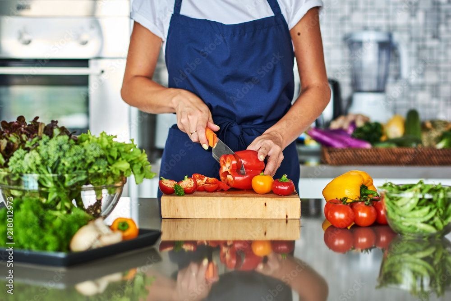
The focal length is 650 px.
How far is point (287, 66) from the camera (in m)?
1.598
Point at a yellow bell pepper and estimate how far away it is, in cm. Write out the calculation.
Pixel: (350, 186)
Opposite edges: (322, 191), (372, 182)
Size in the image = sqrt((372 - 322)**2 + (191 - 182)**2) = 51 px
Actual size ~ 10.7 cm
Depth = focal length * actual size / size in the image = 650 * 10.7 / 51 = 136.4 cm
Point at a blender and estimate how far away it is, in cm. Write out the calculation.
Pixel: (373, 72)
Opposite edges: (371, 120), (375, 31)
Size in the image = sqrt((375 - 371)**2 + (120 - 31)**2) = 89 px
Actual size ~ 34.1 cm
Depth = focal length * actual size / size in the image = 650 * 34.1 / 89 = 249.0 cm
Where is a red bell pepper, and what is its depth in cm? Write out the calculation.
Pixel: (233, 166)
Opposite edges: (219, 177), (262, 161)
Size in the image = sqrt((262 - 219)**2 + (177 - 161)**2) = 46 px
Actual size ~ 9.9 cm
Depth = focal length * actual size / size in the image = 650 * 9.9 / 46 = 139.9 cm
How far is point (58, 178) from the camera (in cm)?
115.6
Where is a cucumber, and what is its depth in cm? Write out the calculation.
Pixel: (405, 141)
Opposite edges: (384, 141), (421, 141)
Size in the image = 421 - 384 = 37 px
Actual size ~ 12.8 cm
Depth = focal length * actual size / size in the image = 650 * 12.8 / 37 = 224.9 cm
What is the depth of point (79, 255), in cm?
109.9
